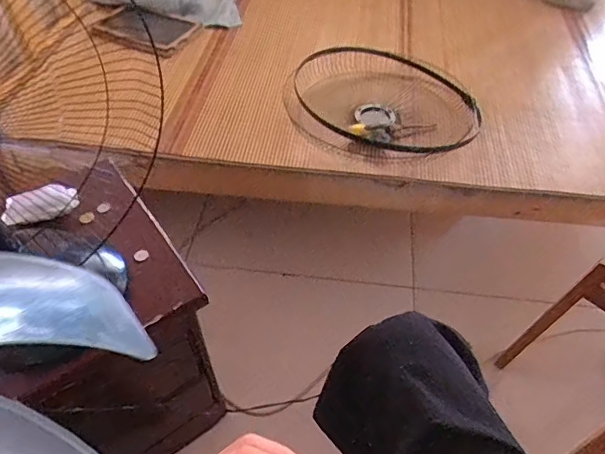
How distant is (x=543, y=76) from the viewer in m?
1.10

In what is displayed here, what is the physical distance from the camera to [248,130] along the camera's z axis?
39.77 inches

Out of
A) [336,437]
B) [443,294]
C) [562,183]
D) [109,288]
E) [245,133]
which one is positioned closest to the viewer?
[109,288]

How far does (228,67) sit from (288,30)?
220 mm

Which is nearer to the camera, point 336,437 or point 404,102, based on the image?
point 336,437

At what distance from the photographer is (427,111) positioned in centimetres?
105.2

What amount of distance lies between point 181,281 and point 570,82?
36.77 inches

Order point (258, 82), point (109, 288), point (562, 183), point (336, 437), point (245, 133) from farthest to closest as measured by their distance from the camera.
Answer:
point (258, 82) → point (245, 133) → point (562, 183) → point (336, 437) → point (109, 288)

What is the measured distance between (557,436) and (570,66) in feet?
3.15

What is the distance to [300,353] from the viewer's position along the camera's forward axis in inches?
56.77

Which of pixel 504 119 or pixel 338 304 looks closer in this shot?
pixel 504 119

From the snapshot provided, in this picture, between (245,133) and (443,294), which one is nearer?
(245,133)

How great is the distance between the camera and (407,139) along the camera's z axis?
1009 mm

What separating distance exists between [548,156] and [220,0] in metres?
0.95

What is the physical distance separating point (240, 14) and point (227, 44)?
14.4 centimetres

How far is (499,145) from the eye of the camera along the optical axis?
0.96 metres

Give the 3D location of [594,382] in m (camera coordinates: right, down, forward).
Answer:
(0.693, 0.368, 1.152)

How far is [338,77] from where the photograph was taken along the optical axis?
1134mm

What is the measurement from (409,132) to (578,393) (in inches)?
31.06

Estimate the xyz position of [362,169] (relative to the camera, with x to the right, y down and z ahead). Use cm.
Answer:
(11.6, -11.1, 93.1)

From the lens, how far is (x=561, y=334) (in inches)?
43.91

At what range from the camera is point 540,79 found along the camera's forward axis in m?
1.10

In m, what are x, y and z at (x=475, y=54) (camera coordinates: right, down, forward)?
(0.412, -0.409, 1.155)
